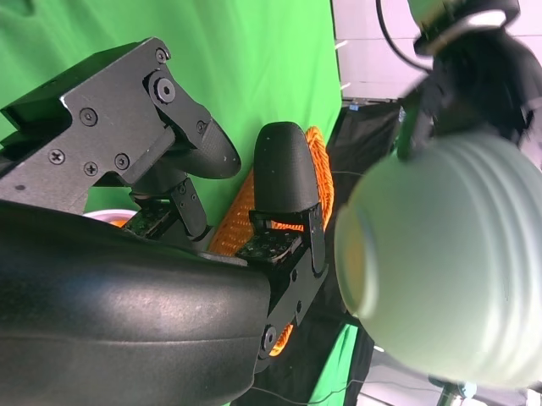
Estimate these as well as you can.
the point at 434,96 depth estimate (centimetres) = 23.6
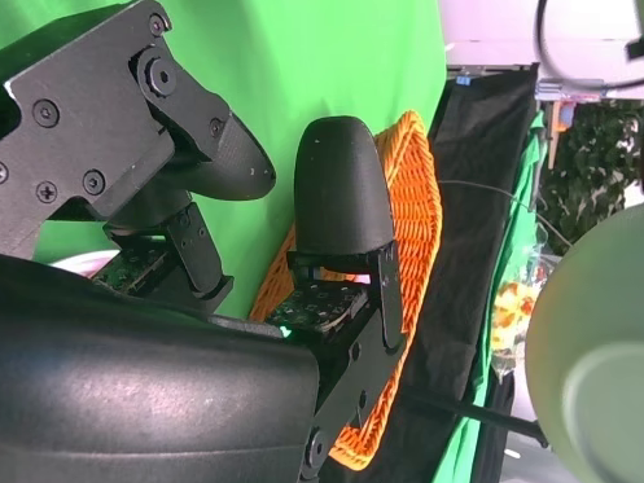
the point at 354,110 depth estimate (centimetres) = 52.3
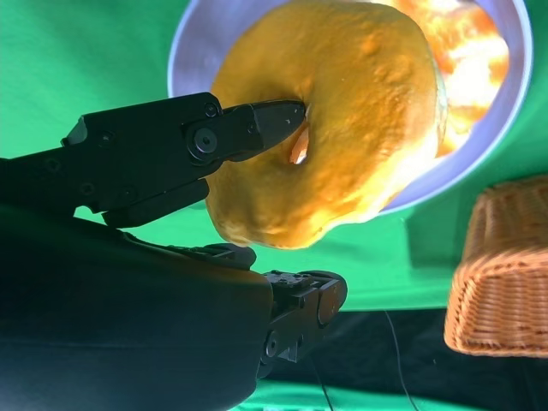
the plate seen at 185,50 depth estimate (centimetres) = 17.6
